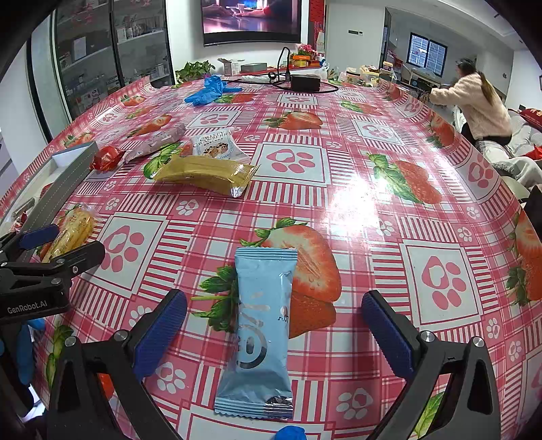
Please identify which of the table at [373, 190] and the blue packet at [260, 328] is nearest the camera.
the blue packet
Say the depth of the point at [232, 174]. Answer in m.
~0.153 m
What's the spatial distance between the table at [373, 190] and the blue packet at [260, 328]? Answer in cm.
~14.9 cm
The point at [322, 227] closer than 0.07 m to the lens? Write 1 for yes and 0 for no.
0
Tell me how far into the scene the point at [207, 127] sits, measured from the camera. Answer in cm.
~25.6 cm
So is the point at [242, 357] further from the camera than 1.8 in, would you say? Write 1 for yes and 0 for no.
1
